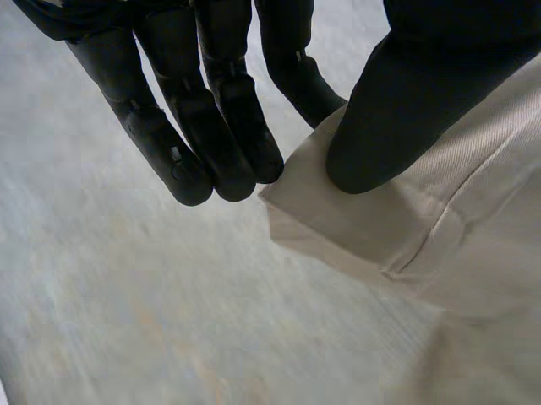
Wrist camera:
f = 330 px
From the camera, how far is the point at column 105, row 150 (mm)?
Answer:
About 668 mm from the camera.
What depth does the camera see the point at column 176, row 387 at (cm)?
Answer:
Depth: 51.4 cm.
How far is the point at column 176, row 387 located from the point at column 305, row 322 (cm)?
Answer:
About 22.7 cm.
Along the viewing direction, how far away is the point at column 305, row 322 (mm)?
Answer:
Somewhere near 550 mm.
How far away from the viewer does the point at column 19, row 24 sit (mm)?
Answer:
Close to 794 mm.
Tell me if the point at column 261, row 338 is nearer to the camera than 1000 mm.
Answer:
Yes.
